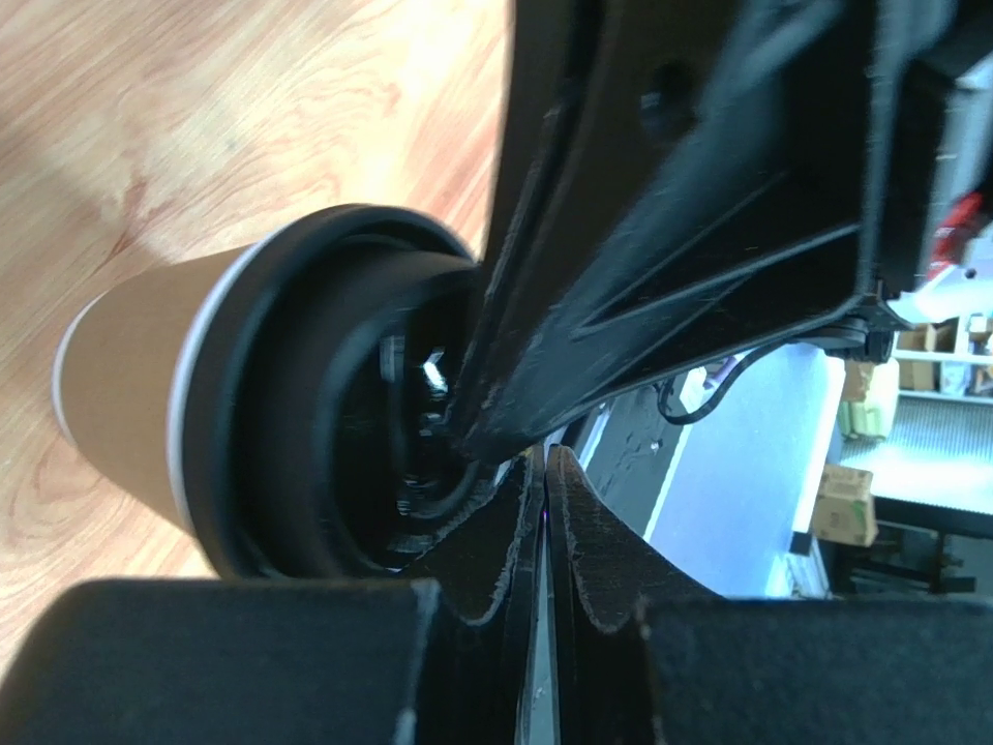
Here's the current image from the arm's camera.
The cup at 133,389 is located 0.083 meters from the end effector's fingertips.
